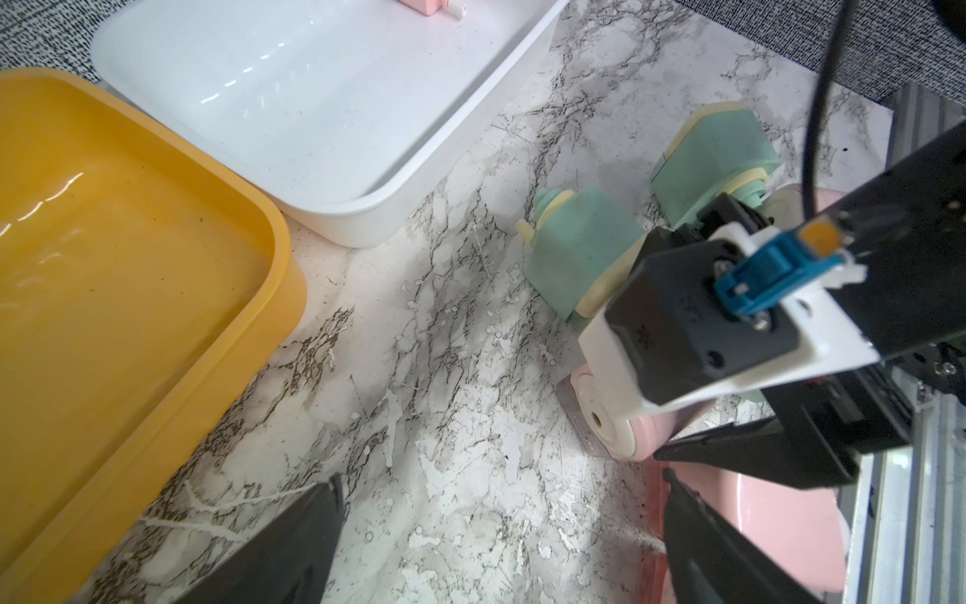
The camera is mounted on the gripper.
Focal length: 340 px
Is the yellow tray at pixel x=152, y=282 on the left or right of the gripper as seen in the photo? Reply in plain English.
It's left for the yellow tray.
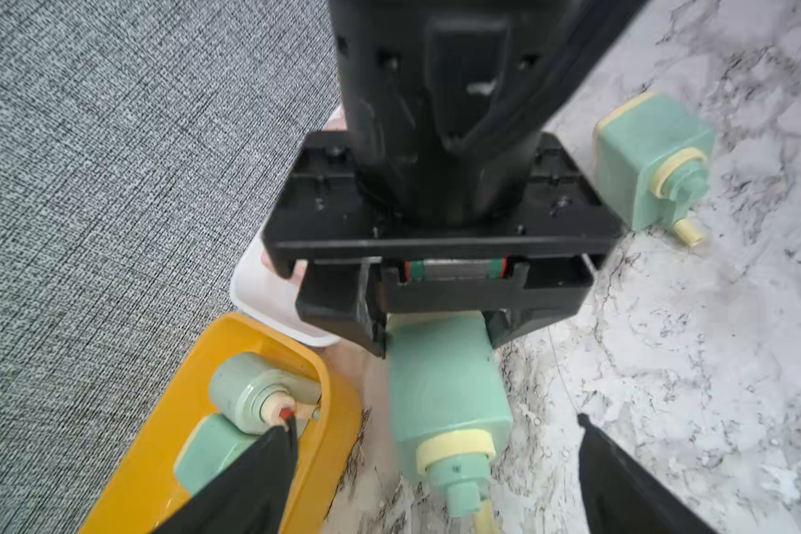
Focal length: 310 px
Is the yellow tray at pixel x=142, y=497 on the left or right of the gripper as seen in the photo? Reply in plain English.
It's left for the yellow tray.
